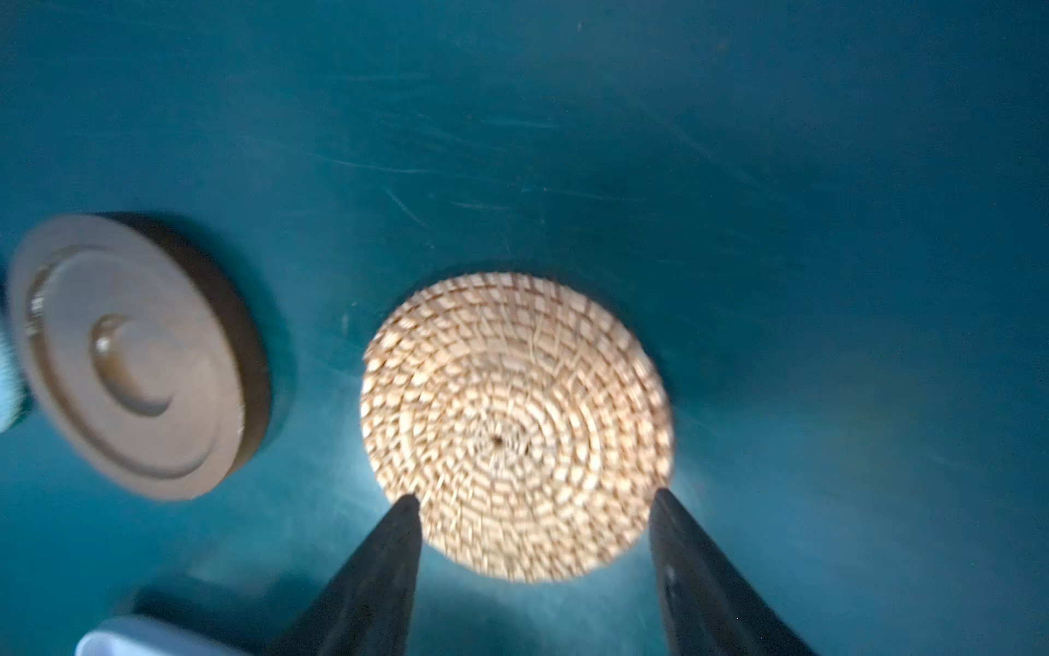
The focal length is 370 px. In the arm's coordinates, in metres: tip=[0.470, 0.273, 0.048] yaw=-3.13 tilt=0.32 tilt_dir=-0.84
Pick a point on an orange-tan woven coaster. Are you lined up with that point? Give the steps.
Orange-tan woven coaster: pixel (517, 425)
Spot straight below the gripper: (539, 446)
Gap right in the picture ~ -0.008 m
Gap up in the picture ~ 0.005 m
Picture right, in the arm's axes = (cos(yaw), sin(yaw)) = (cos(-3.13), sin(-3.13)) = (-1.000, -0.012)
Picture up, in the arm's axes = (-sin(yaw), cos(yaw)) = (0.012, -1.000)
Move = gap right * picture right + gap up * picture up = -0.008 * (-1.000, -0.012) + 0.005 * (0.012, -1.000) = (0.008, -0.005) m
Target = tip + move = (0.470, 0.273) + (0.008, -0.005) = (0.478, 0.268) m
Length of the move = sqrt(0.008**2 + (-0.005)**2) = 0.009 m
Lined up (within 0.02 m)? 0.009 < 0.02, so yes
